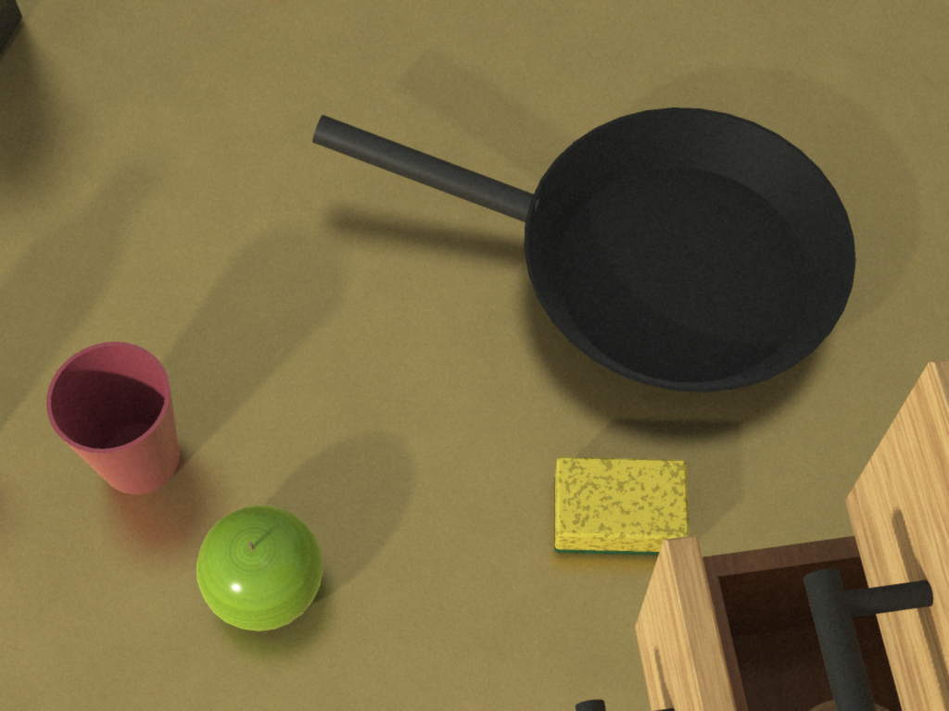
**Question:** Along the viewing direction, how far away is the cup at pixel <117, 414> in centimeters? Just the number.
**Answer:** 106

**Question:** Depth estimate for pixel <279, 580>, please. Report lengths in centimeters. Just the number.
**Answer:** 95

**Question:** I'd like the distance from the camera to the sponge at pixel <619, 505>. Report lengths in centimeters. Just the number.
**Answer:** 101

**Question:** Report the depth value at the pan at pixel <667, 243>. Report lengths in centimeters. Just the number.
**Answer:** 114

